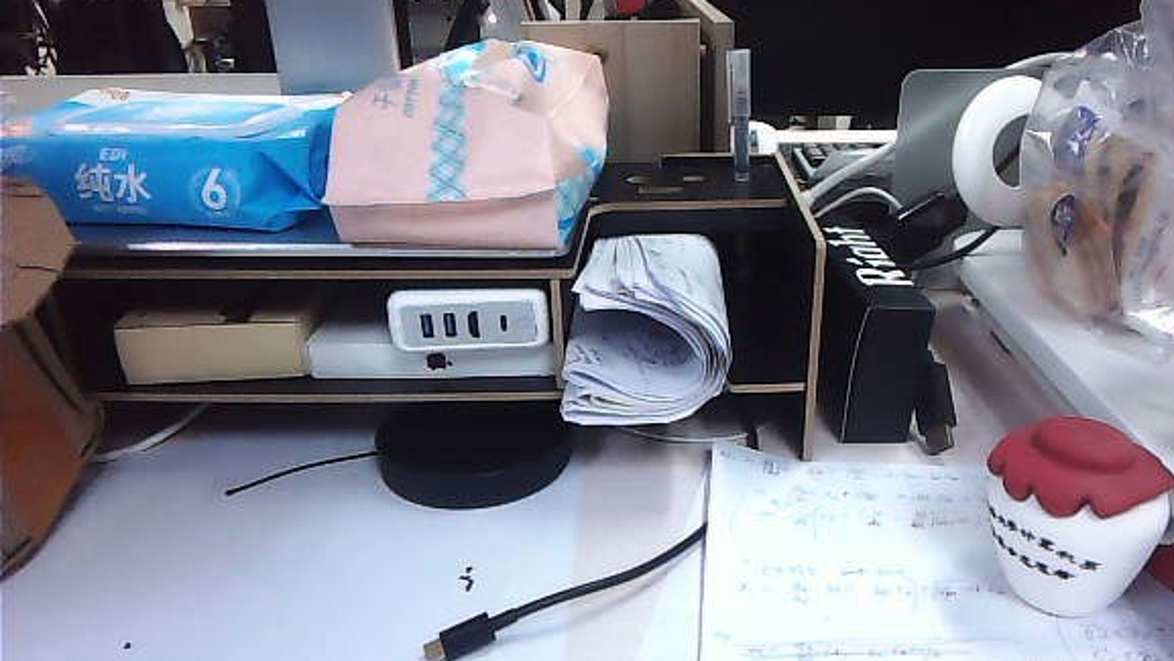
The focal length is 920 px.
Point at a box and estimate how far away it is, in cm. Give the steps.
Pixel: (251, 336)
Endpoints: (216, 303), (219, 378)
Span in the image = √((219 - 216)² + (378 - 303)²) = 75 px
Physical span ≈ 3.9 cm
Depth = focal length × physical span / span in the image = 920 × 3.9 / 75 = 47.8 cm
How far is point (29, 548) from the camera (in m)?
0.41
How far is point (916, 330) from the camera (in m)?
0.47
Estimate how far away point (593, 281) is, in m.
0.43
